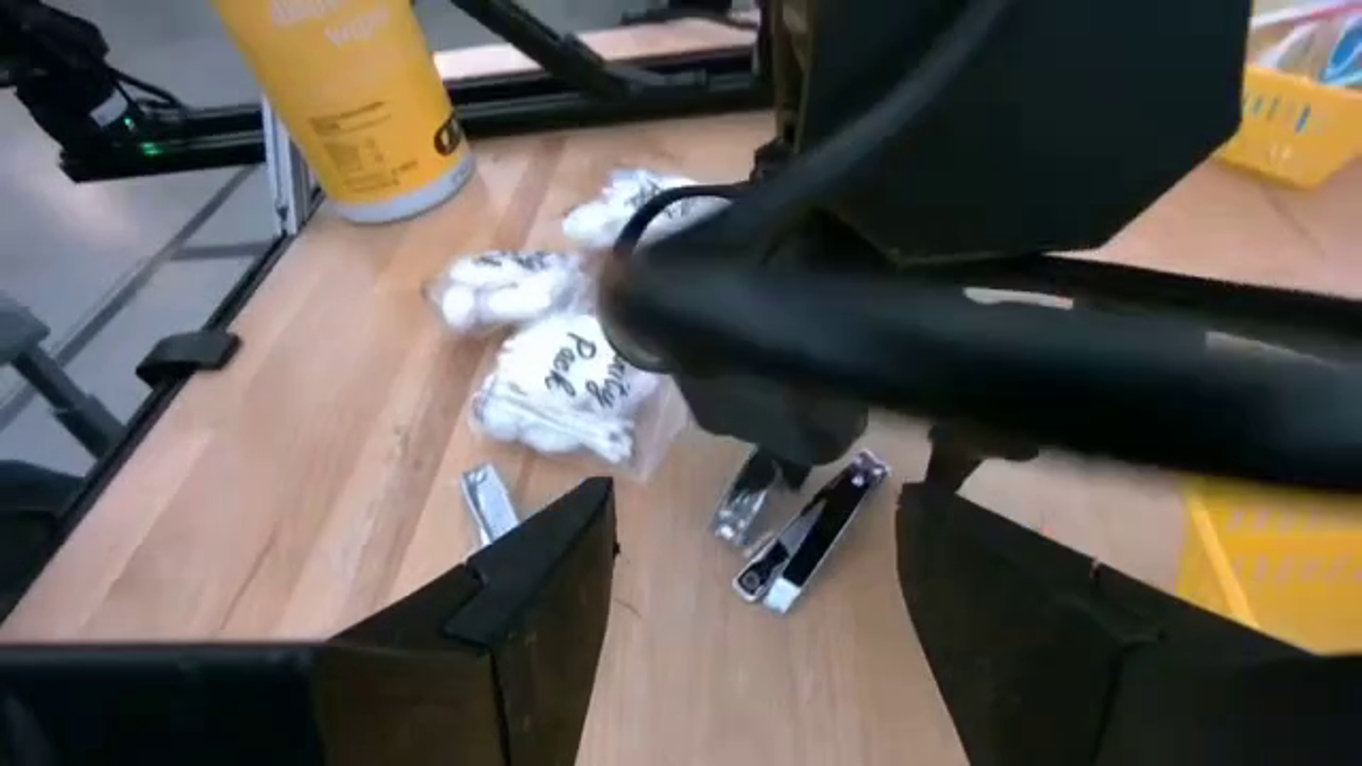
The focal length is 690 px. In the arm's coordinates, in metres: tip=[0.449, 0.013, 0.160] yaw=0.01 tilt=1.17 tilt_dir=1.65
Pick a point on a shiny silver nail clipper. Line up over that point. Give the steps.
Shiny silver nail clipper: pixel (773, 581)
Where the gripper would land: below the image
Error right in the image ≈ -0.001 m
Error up in the image ≈ 0.071 m
Image right, in the arm's axes = (cos(yaw), sin(yaw)) = (cos(0.01), sin(0.01)) = (1.000, 0.010)
Image up, in the arm's axes = (-sin(yaw), cos(yaw)) = (-0.010, 1.000)
Move = error right × image right + error up × image up = -0.001 × (1.000, 0.010) + 0.071 × (-0.010, 1.000) = (-0.002, 0.071) m
New position = tip + move = (0.449, 0.013) + (-0.002, 0.071) = (0.447, 0.084) m
Distance to move = √((-0.002)² + 0.071²) = 0.071 m
Lined up already (within 0.02 m)? 0.071 ≥ 0.02, so no
